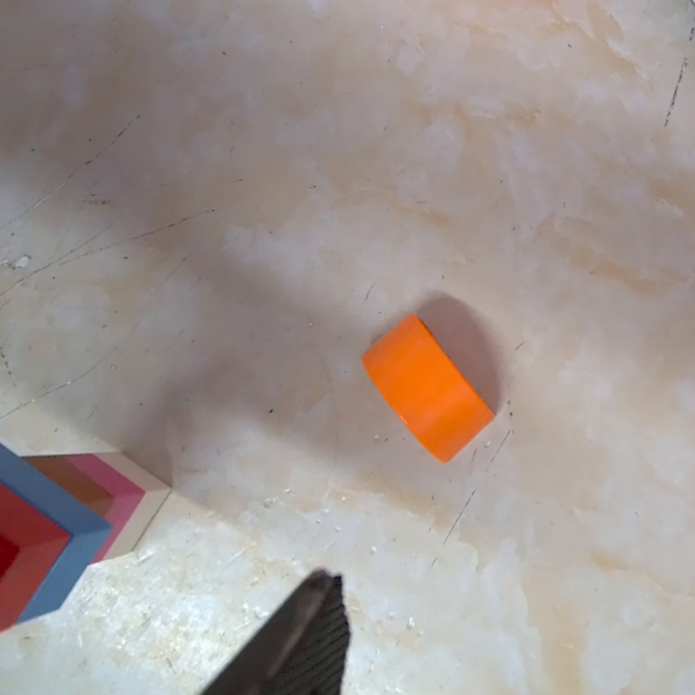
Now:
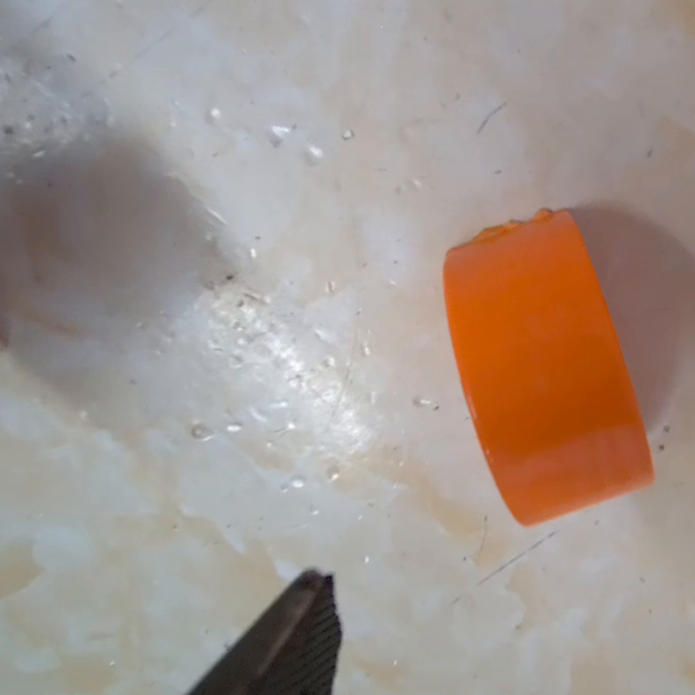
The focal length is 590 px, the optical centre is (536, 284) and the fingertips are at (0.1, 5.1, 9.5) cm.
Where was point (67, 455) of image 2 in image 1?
[203, 545]
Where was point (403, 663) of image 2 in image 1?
[416, 624]
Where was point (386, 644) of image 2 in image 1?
[402, 613]
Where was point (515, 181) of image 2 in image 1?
[389, 313]
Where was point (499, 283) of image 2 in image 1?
[395, 360]
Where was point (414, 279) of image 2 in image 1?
[355, 375]
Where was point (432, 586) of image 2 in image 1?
[416, 556]
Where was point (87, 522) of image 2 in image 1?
[216, 587]
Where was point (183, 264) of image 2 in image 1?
[248, 413]
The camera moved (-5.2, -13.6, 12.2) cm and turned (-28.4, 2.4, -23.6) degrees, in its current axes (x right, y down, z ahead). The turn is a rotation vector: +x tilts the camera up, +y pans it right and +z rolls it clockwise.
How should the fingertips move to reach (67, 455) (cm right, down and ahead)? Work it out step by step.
Same point in image 1: (203, 545)
Lens distortion: small
Without the rotation = (203, 545) rotated by (28.4, -2.4, 23.6) degrees = (164, 91)
Shift in y = 91 - 455 = -364 px
Pixels from centre = 91 - 284 = -193 px
Depth = (focal length * move down - pixels from centre * move ahead) / shift = (590 * (-13.6) - (-193) * 12.2) / (-364) = (-8024 - (-2354.6)) / (-364) = -5669.4 / (-364) = 15.6 cm
Right of the camera ~ -12.5 cm
Down from the camera ~ 4.2 cm
Offset = (right, down, depth) - fingertips = (-12.5, 4.2, 15.6) - (0.1, 5.1, 9.5) = (-12.6, -0.9, 6.1) cm
If I closed now, would that point be between the fingertips? no
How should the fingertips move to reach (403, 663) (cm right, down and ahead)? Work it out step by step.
Same point in image 1: (416, 624)
Lens distortion: small
Without the rotation = (416, 624) rotated by (28.4, -2.4, 23.6) degrees = (349, 239)
Shift in y = 239 - 663 = -424 px
Pixels from centre = 239 - 284 = -45 px
Depth = (focal length * move down - pixels from centre * move ahead) / shift = (590 * (-13.6) - (-45) * 12.2) / (-424) = (-8024 - (-549)) / (-424) = -7475 / (-424) = 17.6 cm
Right of the camera ~ -4.0 cm
Down from the camera ~ 10.6 cm
Offset = (right, down, depth) - fingertips = (-4.0, 10.6, 17.6) - (0.1, 5.1, 9.5) = (-4.1, 5.5, 8.1) cm
If I closed now, would that point be between the fingertips? no
